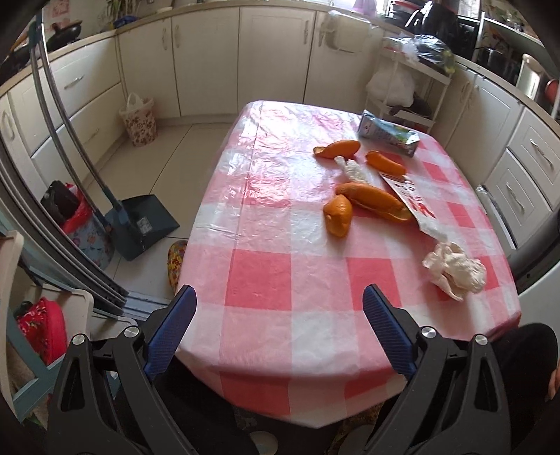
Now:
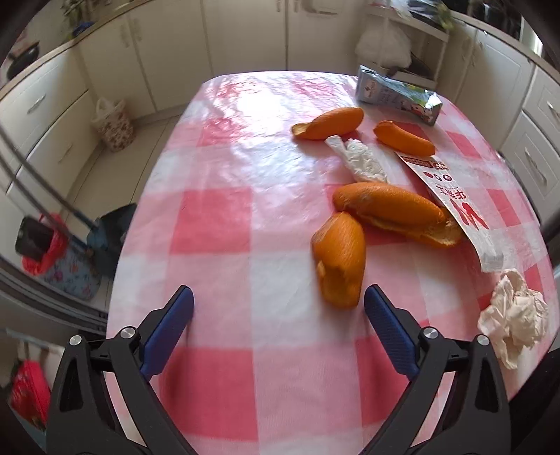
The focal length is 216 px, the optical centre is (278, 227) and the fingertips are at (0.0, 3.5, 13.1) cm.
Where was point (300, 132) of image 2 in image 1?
[318, 152]
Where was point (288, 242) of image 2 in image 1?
[310, 206]
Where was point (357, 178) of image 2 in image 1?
[350, 180]
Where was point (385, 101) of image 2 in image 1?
[378, 137]
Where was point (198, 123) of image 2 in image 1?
[250, 134]
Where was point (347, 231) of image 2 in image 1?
[342, 201]
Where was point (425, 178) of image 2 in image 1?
[393, 186]
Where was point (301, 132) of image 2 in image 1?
[319, 152]
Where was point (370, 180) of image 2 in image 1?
[358, 182]
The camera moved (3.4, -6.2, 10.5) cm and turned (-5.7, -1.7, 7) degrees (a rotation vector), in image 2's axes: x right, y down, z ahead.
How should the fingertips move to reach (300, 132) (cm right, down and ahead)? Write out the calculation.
Same point in image 1: (318, 152)
Lens distortion: too large to triangulate
Depth ≈ 18.7 cm
Right of the camera ≈ 2.1 cm
Down from the camera ≈ -8.8 cm
Offset = (right, down, depth) - fingertips = (2.1, -8.8, 18.7) - (0.0, 3.5, 13.1) = (2.1, -12.3, 5.6) cm
If I closed now, would that point be between the fingertips? no
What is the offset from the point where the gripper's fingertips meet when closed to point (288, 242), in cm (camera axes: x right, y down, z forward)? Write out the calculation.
Same point in image 1: (310, 206)
Lens distortion: small
Without the rotation = (310, 206) rotated by (5.7, 1.7, -7) degrees = (313, 180)
Parallax in y = 180 - 242 = -62 px
Pixels from centre = 180 - 227 = -47 px
Depth = (focal length · move down - pixels from centre · move ahead) / parallax = (216 · (-6.2) - (-47) · 10.5) / (-62) = (-1339.2 - (-493.5)) / (-62) = -845.7 / (-62) = 13.6 cm
Right of the camera = (x - centre x) · depth / focal length = (288 - 278) · 13.6 / 216 = 0.6 cm
Down from the camera = (y - centre y) · depth / focal length = (242 - 227) · 13.6 / 216 = 0.9 cm
Offset = (right, down, depth) - fingertips = (0.6, 0.9, 13.6) - (0.0, 3.5, 13.1) = (0.6, -2.6, 0.5) cm
If I closed now, would that point be between the fingertips? no
